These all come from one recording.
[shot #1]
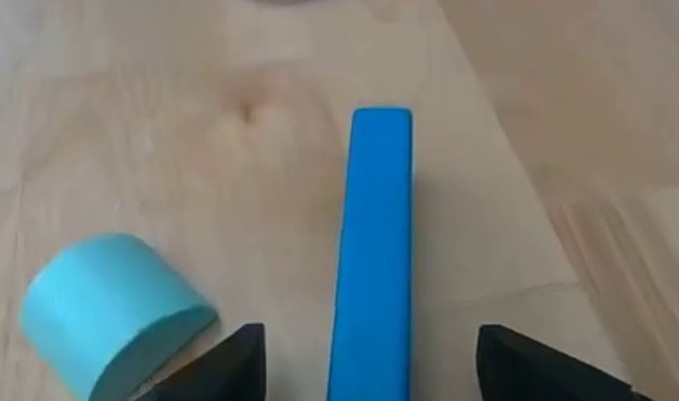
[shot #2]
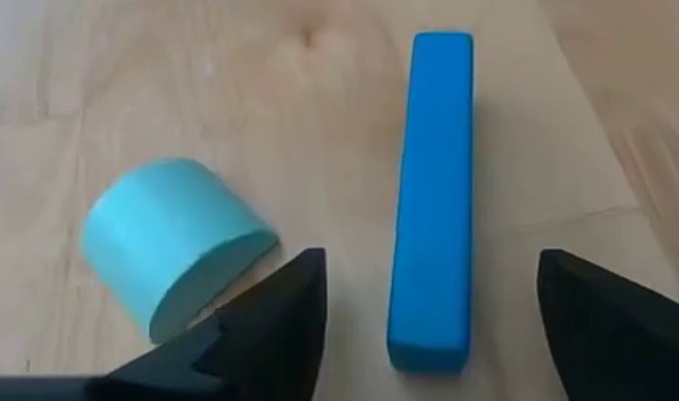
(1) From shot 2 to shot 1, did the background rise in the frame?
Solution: no
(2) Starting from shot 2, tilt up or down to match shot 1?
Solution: up
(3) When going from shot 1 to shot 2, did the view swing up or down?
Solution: down
